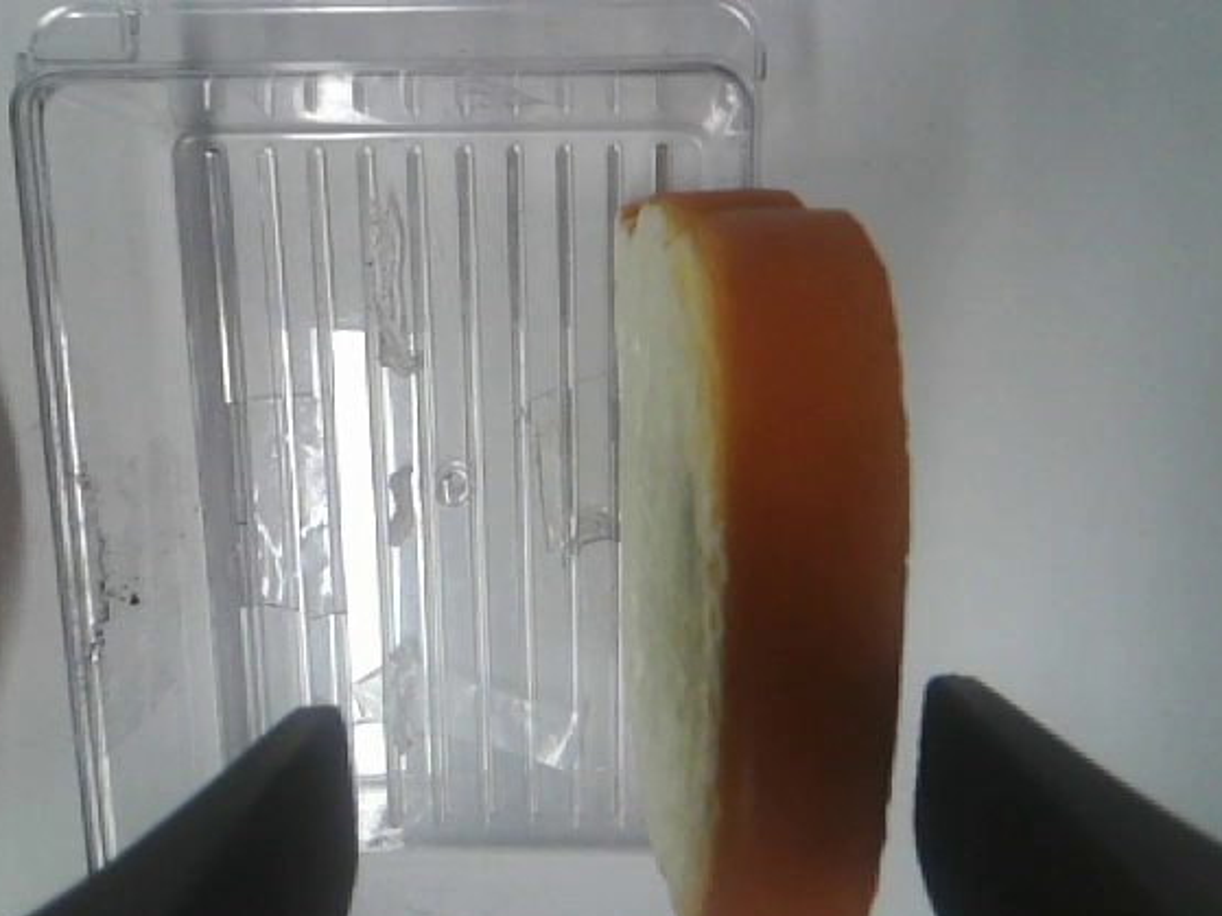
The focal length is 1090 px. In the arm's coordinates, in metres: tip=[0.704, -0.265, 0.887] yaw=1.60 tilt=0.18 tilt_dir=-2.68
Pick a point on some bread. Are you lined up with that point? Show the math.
Bread: pixel (761, 416)
Where the gripper would land: (640, 564)
Error right in the image ≈ 0.014 m
Error up in the image ≈ 0.039 m
Image right, in the arm's axes = (cos(yaw), sin(yaw)) = (cos(1.60), sin(1.60)) = (-0.029, 1.000)
Image up, in the arm's axes = (-sin(yaw), cos(yaw)) = (-1.000, -0.029)
Move = error right * image right + error up * image up = 0.014 * (-0.029, 1.000) + 0.039 * (-1.000, -0.029) = (-0.039, 0.013) m
Target = tip + move = (0.704, -0.265) + (-0.039, 0.013) = (0.665, -0.252) m
Distance to move = sqrt((-0.039)^2 + 0.013^2) = 0.041 m
Lined up (within 0.02 m)? 0.041 >= 0.02, so no
